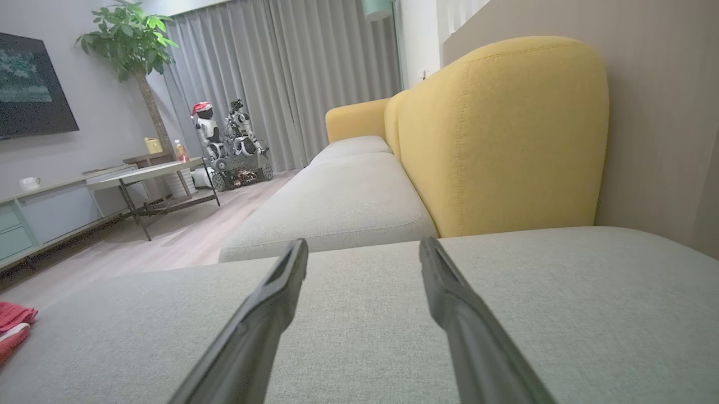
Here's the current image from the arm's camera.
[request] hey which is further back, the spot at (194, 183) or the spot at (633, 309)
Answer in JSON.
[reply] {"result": "spot at (194, 183)"}
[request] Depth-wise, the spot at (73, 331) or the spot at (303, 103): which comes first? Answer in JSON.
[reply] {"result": "spot at (73, 331)"}
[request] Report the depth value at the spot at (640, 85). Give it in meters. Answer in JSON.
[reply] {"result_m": 0.45}
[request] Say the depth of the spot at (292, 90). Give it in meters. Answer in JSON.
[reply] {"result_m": 3.46}
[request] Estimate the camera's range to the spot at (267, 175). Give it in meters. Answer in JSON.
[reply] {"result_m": 3.34}
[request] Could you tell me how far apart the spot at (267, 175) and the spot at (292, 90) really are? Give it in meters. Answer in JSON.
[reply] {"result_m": 1.14}
